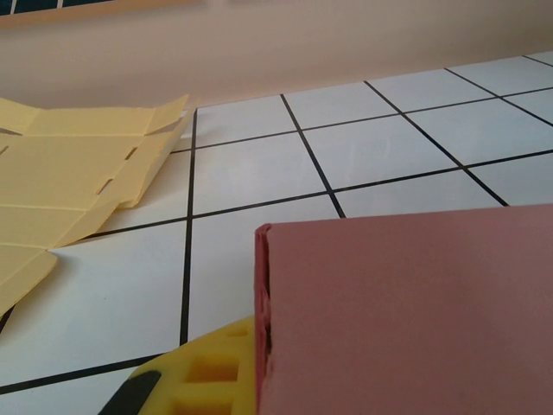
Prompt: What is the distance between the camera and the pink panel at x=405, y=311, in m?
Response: 0.063 m

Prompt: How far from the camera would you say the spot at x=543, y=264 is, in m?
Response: 0.069 m

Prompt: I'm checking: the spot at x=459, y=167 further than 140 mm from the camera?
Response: Yes

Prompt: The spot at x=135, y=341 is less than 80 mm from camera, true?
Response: No

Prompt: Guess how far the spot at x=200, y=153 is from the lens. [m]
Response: 0.305 m

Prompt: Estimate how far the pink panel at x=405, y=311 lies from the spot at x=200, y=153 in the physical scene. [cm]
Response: 26.8 cm

